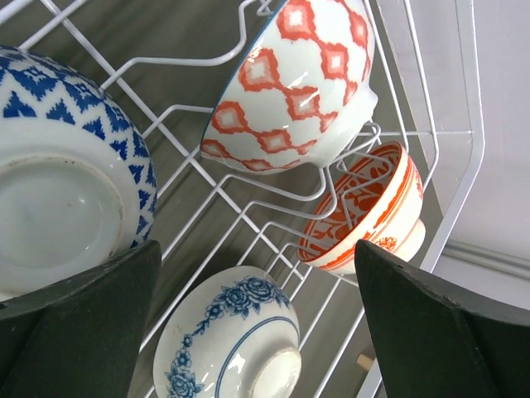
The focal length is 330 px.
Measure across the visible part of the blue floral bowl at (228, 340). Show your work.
Physical size ≈ 9.3 cm
Edges: (163, 332), (299, 332)
Size in the image = 299 - 163 = 136 px
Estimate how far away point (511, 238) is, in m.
0.558
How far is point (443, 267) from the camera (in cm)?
66.1
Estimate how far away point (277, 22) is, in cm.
11.9
